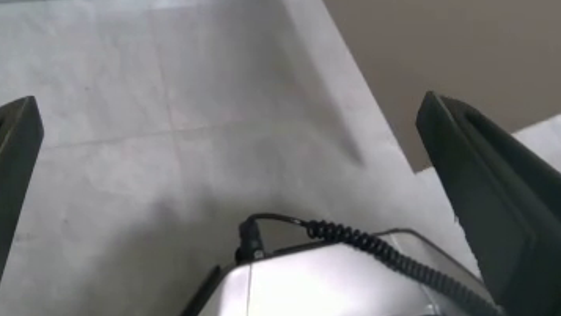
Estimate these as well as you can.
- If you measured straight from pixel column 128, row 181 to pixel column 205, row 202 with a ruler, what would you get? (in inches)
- approx 5.0 inches
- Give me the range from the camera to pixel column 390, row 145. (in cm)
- 95.8 centimetres, roughly.
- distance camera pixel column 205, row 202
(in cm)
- It's 82.0 centimetres away.
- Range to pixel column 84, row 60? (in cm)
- Estimated at 80.9 centimetres.
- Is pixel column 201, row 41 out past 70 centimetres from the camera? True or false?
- True
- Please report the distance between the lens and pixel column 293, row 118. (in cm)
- I'd say 91.3 centimetres.
